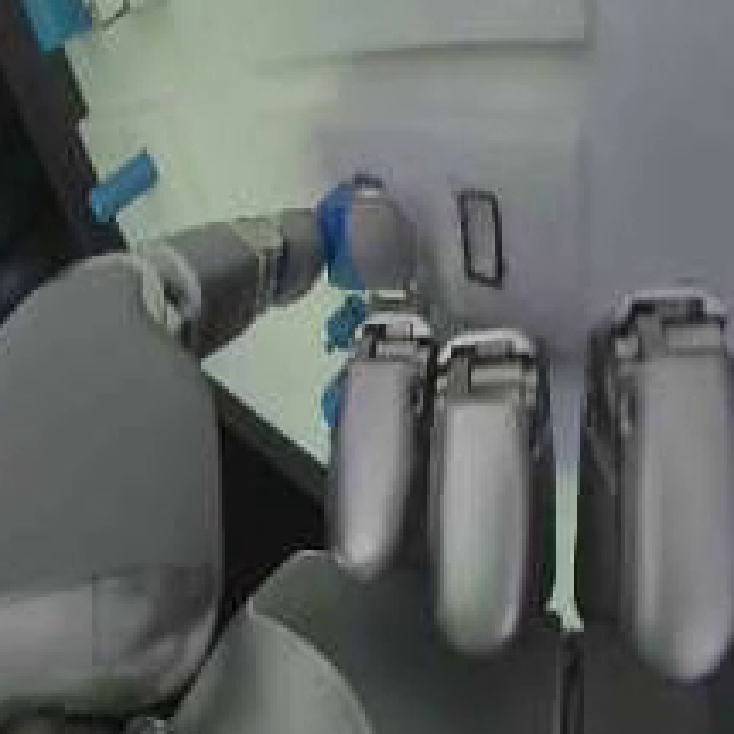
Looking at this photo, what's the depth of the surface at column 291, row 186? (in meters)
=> 0.160m.
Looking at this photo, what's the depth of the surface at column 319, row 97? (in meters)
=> 0.129m.
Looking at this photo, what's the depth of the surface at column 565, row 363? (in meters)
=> 0.128m.
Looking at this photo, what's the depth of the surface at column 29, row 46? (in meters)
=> 0.298m.
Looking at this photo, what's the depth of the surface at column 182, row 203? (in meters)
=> 0.224m.
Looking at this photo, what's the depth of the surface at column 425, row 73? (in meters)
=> 0.105m.
